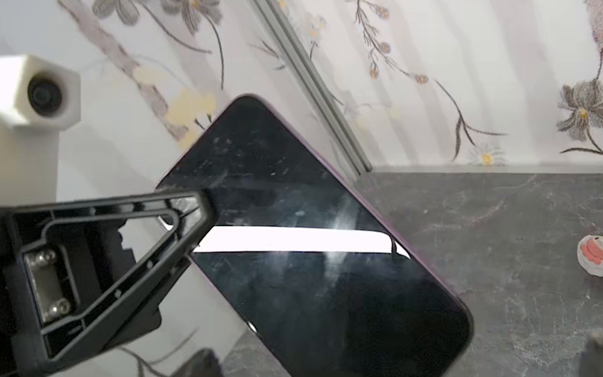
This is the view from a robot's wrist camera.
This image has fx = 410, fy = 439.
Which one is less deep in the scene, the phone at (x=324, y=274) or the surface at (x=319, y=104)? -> It looks like the phone at (x=324, y=274) is nearer.
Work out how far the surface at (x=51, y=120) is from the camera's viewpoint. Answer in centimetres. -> Depth: 24.1 cm.
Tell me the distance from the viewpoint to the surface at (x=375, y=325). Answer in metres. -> Close to 0.174 m.
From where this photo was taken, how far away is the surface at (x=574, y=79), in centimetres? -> Estimated at 50.3 cm.
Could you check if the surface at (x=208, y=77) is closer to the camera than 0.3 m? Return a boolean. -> False
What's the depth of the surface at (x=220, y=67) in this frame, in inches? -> Estimated at 30.1 in.
